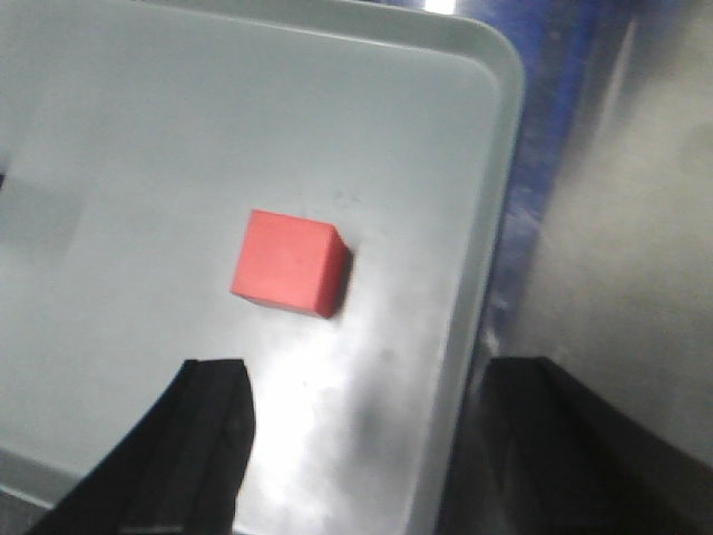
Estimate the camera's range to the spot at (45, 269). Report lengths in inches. 10.3 inches
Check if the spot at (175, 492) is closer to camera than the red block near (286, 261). yes
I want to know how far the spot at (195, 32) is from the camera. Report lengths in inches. 11.3 inches
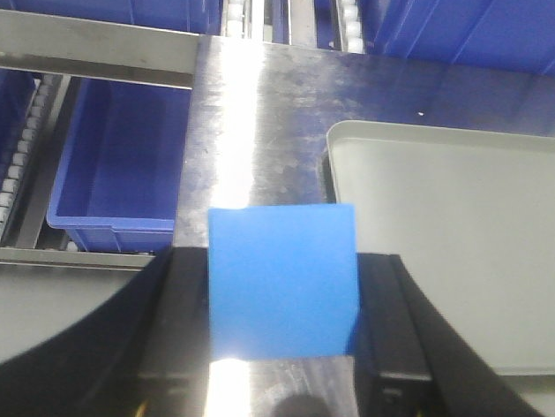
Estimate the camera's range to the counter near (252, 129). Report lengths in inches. 17.1 inches
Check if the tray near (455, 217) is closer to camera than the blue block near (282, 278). no
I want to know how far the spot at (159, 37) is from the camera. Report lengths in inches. 20.8 inches
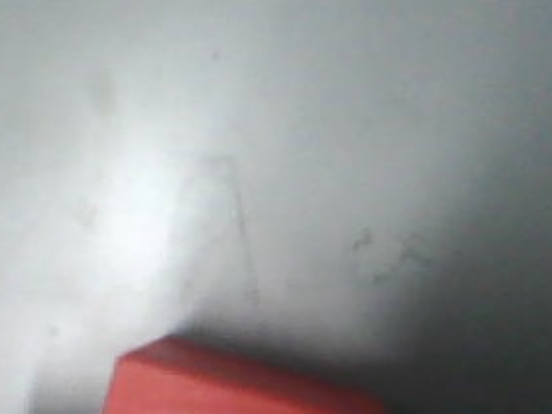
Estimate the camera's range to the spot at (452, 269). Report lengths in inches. 5.9 inches
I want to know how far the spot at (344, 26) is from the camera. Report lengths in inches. 6.0 inches
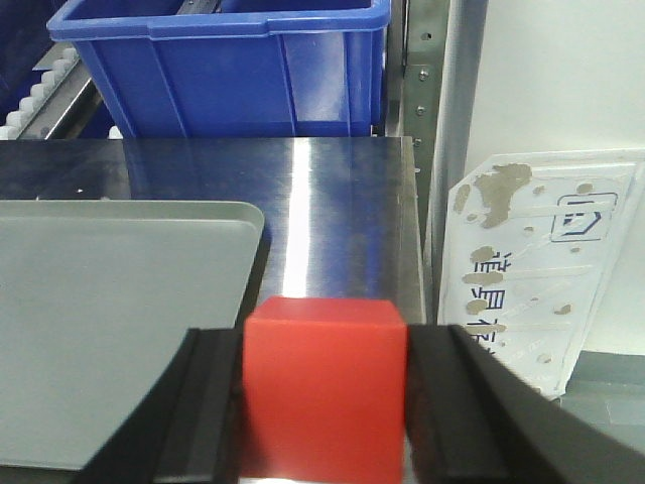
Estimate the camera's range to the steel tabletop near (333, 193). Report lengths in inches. 19.2 inches
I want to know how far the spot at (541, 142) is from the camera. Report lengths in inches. 30.4 inches
